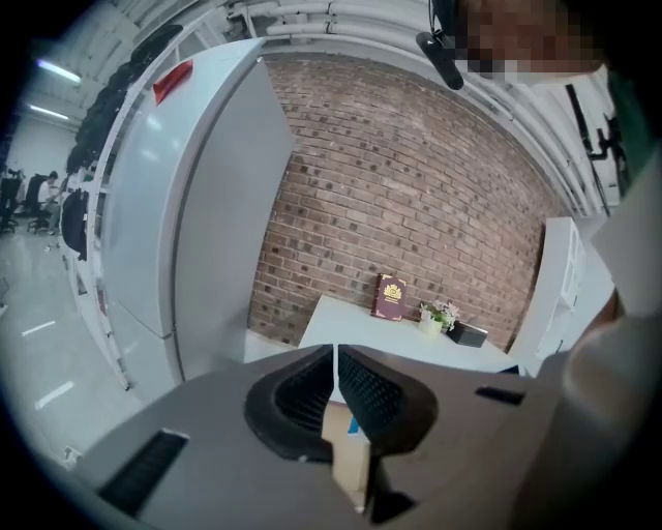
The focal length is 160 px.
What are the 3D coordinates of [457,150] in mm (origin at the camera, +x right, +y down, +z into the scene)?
(821, -745, 709)

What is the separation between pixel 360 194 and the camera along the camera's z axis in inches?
30.69

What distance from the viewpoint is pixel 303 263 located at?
0.835 metres

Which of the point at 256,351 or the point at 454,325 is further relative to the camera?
the point at 256,351

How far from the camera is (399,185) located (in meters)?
0.764

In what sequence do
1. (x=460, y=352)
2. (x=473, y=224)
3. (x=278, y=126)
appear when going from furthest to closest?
(x=473, y=224)
(x=460, y=352)
(x=278, y=126)

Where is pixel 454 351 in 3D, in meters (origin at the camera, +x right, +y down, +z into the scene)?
(0.572, 0.403, 0.558)

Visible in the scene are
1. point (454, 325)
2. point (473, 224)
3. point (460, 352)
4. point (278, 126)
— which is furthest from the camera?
point (473, 224)

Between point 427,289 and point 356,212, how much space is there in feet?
1.985

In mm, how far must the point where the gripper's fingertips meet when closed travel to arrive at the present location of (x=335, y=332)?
444

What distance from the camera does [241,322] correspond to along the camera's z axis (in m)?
0.751

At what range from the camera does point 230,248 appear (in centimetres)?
50.9

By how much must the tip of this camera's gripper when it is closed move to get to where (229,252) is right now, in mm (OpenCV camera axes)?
(-380, -100, 397)

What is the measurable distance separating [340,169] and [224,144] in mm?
603

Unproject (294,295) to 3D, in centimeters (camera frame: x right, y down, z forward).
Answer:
(-21.0, 17.4, 85.9)

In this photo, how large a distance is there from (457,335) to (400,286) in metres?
0.420

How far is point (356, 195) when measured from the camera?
2.563ft

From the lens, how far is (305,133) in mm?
743

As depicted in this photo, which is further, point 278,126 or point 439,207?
point 439,207

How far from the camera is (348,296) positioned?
84.7 cm

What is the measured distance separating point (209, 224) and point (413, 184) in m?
0.955

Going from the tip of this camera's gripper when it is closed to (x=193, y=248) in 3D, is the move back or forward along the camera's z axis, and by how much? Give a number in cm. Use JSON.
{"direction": "forward", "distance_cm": 23.0}

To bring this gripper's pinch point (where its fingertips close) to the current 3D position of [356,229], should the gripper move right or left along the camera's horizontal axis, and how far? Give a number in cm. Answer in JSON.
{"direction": "right", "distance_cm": 12.3}

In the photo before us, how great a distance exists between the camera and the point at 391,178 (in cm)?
76.1

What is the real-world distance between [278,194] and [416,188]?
769 mm

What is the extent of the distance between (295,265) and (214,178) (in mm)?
573

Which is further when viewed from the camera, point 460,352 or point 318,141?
point 318,141
